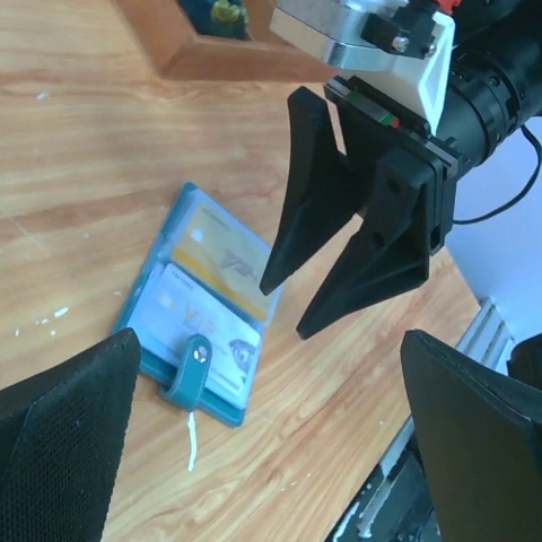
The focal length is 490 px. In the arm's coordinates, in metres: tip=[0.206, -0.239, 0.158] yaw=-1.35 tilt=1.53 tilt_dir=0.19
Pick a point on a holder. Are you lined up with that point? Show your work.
Holder: pixel (160, 367)
Spot straight below the gripper: (68, 448)
Gap right in the picture ~ 0.038 m
Gap up in the picture ~ 0.053 m
Picture right, in the arm's axes = (cos(yaw), sin(yaw)) = (cos(-1.35), sin(-1.35)) = (0.219, -0.976)
Picture up, in the arm's axes = (-sin(yaw), cos(yaw)) = (0.976, 0.219)
Move = gap right * picture right + gap up * picture up = 0.038 * (0.219, -0.976) + 0.053 * (0.976, 0.219) = (0.060, -0.025) m
Target = tip + move = (0.206, -0.239) + (0.060, -0.025) = (0.266, -0.264) m
Distance to move = sqrt(0.060**2 + (-0.025)**2) = 0.065 m
Lined up (within 0.02 m)? 0.065 >= 0.02, so no
